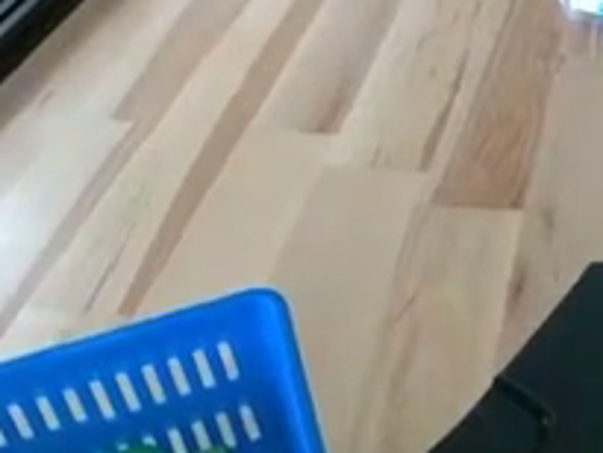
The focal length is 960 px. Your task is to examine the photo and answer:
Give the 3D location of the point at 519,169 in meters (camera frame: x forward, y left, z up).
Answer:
(0.398, -0.092, 0.024)

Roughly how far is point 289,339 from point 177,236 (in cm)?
14.4

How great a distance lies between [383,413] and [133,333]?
86mm

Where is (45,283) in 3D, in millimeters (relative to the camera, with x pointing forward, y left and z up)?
(406, 95, -21)

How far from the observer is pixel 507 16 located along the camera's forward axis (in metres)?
0.497

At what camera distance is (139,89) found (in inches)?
19.92

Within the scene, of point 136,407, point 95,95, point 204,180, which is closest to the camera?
point 136,407

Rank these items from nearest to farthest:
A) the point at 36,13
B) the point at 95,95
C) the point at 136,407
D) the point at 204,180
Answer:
1. the point at 136,407
2. the point at 204,180
3. the point at 95,95
4. the point at 36,13

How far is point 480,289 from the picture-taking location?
35.1 cm

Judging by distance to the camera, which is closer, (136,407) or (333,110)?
(136,407)

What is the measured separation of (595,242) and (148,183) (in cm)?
19.9

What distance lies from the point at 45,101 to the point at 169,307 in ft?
0.586

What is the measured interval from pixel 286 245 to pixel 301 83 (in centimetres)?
11.9

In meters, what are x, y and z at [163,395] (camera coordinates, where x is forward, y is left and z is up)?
(0.295, 0.037, -0.048)

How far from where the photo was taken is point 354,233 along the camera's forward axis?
390 millimetres

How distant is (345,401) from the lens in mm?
328

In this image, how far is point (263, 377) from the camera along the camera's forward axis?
295 millimetres

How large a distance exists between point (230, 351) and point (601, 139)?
0.651ft

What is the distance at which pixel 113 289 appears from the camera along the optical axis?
1.299 ft

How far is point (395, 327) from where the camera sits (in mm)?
347

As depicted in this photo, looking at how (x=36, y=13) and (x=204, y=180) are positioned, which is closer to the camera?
(x=204, y=180)

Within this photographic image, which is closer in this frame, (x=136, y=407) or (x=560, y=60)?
(x=136, y=407)

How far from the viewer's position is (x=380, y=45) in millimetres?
497
